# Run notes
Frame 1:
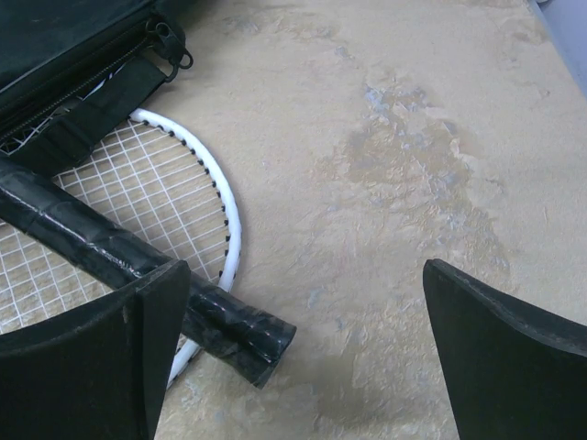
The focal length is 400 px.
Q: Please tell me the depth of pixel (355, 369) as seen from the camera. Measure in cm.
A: 18.8 centimeters
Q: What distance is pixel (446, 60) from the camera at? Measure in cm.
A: 28.8 centimeters
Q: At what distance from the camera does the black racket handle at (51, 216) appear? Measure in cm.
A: 17.0 centimeters
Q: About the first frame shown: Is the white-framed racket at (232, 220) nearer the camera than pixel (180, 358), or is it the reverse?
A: pixel (180, 358)
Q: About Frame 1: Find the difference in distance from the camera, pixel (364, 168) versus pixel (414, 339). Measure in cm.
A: 4.4 centimeters
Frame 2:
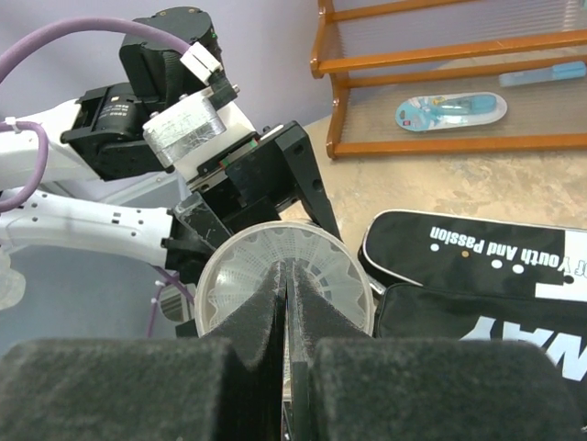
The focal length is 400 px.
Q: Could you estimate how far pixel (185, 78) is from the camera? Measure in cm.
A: 28.2 centimeters
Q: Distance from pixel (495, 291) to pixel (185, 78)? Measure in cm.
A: 42.1 centimeters
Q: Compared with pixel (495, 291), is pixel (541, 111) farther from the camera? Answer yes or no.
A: yes
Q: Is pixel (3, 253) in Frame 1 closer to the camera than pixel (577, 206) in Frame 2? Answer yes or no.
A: yes
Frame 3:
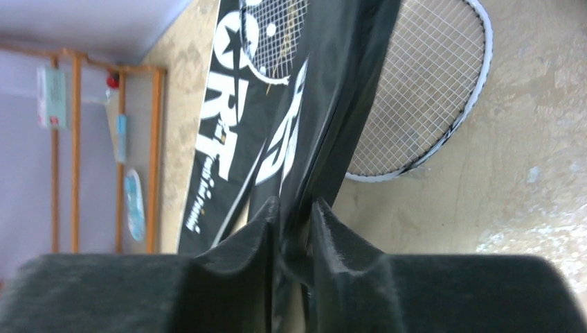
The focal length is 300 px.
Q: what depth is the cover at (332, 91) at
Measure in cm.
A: 13.6 centimeters
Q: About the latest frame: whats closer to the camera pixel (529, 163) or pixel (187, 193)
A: pixel (529, 163)
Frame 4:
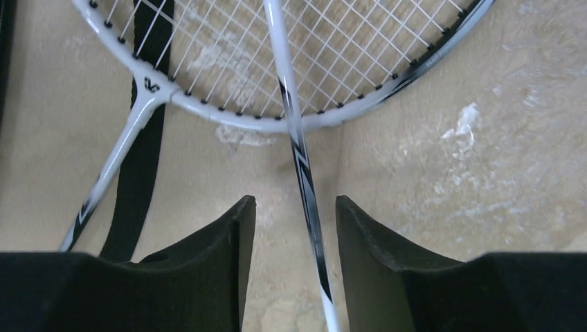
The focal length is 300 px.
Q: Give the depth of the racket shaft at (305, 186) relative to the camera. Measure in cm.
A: 16.4 centimeters
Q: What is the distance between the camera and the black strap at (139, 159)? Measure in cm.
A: 17.3 centimeters
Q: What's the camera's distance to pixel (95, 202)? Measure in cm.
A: 18.6 centimeters
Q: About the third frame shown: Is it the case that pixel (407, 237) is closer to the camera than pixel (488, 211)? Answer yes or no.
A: no
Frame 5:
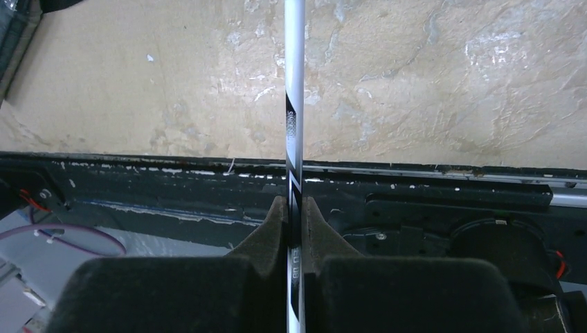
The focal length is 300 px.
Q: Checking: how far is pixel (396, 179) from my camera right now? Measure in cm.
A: 24.4 centimeters
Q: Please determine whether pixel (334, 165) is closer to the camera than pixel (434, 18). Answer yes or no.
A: no
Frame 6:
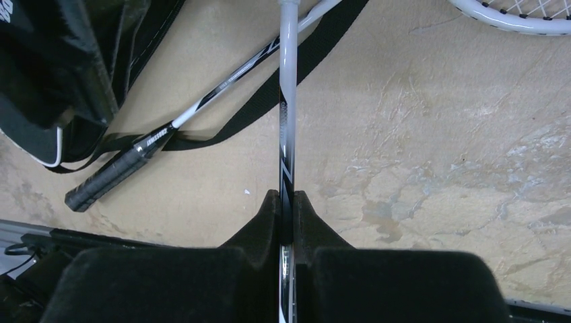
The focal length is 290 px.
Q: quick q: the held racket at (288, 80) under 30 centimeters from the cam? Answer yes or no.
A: yes
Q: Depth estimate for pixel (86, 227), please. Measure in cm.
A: 41.9 centimeters
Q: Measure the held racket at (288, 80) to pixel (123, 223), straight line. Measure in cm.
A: 36.9 centimeters
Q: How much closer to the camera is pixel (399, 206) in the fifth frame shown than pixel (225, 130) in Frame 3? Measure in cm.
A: 27.3 centimeters
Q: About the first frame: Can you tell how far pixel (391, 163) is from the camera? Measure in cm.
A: 24.3 centimeters
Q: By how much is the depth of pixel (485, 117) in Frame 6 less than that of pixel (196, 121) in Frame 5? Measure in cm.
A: 8.3 centimeters
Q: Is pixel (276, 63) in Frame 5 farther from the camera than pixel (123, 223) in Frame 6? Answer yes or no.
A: no
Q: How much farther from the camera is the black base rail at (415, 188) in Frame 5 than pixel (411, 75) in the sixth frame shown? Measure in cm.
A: 5.1 centimeters
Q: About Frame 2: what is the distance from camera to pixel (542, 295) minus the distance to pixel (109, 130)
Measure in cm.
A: 13.7 centimeters
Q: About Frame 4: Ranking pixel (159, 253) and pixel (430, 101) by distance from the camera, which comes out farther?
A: pixel (430, 101)
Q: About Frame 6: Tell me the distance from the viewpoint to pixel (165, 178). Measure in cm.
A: 31.2 centimeters
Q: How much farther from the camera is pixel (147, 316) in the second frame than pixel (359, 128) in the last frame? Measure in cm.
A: 40.5 centimeters
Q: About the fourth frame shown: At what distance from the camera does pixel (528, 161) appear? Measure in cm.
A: 15.3 centimeters
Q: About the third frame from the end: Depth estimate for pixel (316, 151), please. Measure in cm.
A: 16.1 centimeters
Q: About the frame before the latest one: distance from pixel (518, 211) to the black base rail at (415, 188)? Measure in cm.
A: 7.2 centimeters
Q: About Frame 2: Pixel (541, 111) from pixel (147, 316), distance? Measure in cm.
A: 69.2 centimeters
